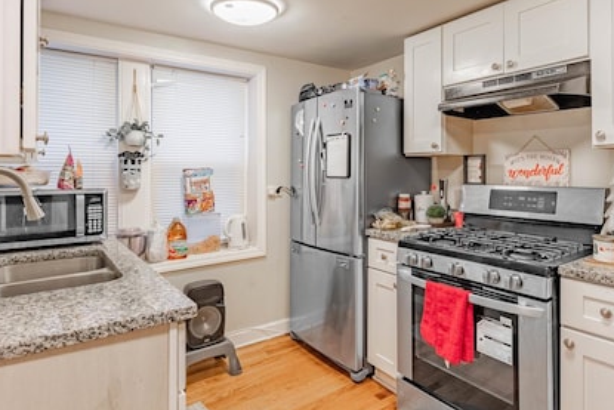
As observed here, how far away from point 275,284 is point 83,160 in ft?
5.39

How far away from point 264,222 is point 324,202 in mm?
645

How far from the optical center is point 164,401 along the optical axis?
1220 millimetres

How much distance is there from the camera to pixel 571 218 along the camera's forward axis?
200 cm

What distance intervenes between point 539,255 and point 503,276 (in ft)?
0.65

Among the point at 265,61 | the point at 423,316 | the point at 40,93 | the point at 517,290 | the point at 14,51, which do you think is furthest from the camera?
the point at 265,61

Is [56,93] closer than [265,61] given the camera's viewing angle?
Yes

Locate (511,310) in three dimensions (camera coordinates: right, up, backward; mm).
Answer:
(863, -437, -1695)

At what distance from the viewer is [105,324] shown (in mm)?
1107

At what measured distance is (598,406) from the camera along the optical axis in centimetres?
154

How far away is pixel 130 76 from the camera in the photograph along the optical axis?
109 inches

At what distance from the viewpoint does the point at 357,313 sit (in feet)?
8.64

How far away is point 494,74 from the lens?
81.5 inches

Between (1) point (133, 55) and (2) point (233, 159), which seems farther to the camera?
(2) point (233, 159)

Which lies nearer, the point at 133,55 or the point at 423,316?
the point at 423,316

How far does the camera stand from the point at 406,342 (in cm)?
222

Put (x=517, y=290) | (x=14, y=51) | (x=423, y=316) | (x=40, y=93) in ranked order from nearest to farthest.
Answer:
(x=14, y=51), (x=517, y=290), (x=423, y=316), (x=40, y=93)

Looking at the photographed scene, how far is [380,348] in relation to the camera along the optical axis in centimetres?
254

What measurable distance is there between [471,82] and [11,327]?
2.21 meters

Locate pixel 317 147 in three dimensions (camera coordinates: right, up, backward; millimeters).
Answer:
(82, 420, -2885)

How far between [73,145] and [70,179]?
0.35 metres

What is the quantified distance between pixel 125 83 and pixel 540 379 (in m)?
2.86

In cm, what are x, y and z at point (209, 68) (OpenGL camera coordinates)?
(-72, 102, -301)
